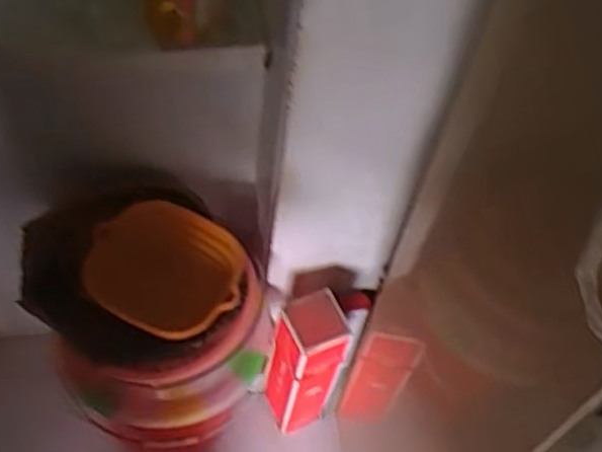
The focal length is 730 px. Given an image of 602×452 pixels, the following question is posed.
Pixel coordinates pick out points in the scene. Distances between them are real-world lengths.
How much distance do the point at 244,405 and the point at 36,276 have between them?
553 mm

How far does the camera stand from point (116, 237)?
1.04 m

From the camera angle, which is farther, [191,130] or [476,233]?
[476,233]

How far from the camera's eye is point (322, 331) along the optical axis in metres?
1.16

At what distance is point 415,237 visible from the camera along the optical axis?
128.1cm

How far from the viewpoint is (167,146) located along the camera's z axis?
110.1 cm

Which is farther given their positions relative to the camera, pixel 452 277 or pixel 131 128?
pixel 452 277

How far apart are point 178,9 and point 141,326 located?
0.42 m

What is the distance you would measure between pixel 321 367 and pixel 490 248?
348 mm

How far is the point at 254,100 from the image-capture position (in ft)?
3.44

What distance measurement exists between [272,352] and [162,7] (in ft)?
2.12

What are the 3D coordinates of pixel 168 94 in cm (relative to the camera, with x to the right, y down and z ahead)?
(-18.2, -18.0, 100.2)

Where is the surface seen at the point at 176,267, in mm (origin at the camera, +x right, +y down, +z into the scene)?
(-178, 59, 1046)

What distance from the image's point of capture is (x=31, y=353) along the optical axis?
1.59 meters

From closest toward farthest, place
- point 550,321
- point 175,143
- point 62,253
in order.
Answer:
point 62,253, point 175,143, point 550,321

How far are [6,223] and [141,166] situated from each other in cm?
21.9

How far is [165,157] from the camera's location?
1.12 metres

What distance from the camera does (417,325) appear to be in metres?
1.32

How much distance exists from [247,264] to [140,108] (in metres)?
0.28

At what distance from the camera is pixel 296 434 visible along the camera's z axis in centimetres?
138.4

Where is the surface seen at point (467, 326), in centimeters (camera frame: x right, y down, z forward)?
(29.0, 17.5, 128.1)

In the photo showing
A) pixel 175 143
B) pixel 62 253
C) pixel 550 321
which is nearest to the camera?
pixel 62 253

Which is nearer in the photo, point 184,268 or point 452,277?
point 184,268
